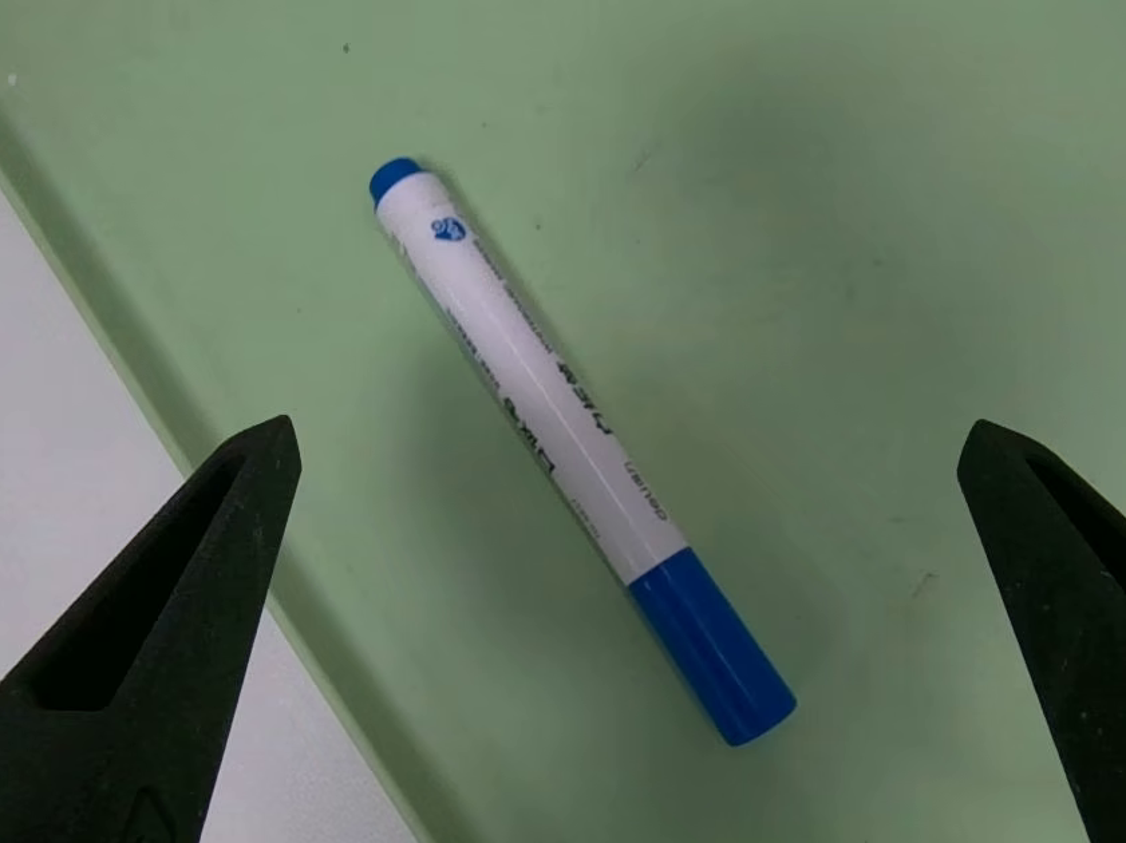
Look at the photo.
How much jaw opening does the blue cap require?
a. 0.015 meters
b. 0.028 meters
a.
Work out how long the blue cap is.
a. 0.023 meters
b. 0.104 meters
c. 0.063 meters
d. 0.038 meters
d.
